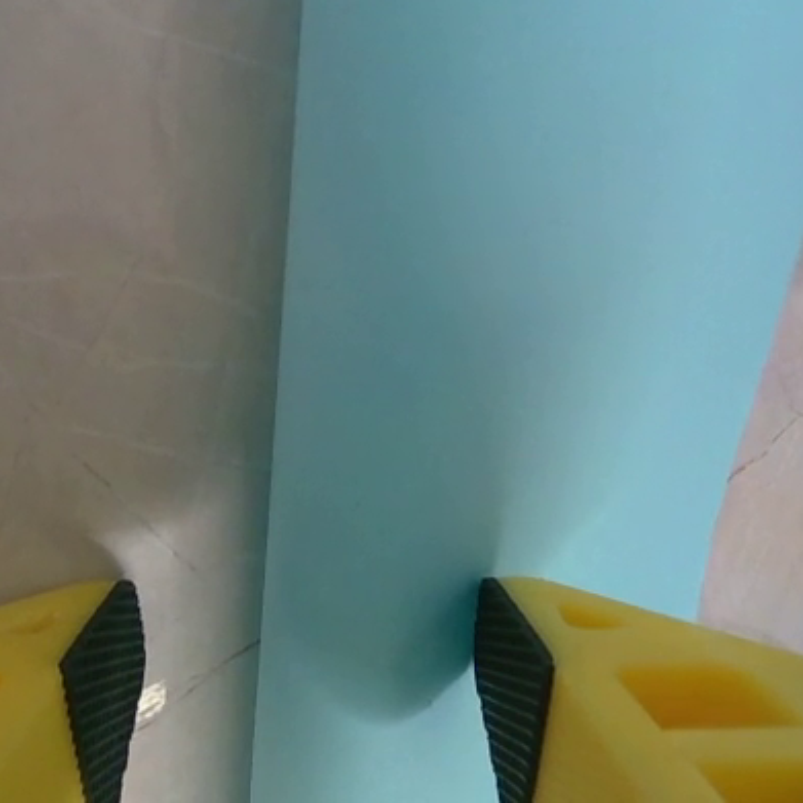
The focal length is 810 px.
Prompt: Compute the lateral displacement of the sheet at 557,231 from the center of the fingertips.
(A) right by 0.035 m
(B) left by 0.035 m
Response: (A)

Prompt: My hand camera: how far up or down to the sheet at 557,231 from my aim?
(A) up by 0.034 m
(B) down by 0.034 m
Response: (A)

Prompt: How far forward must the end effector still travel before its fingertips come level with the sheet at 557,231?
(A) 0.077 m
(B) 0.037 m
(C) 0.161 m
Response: (B)

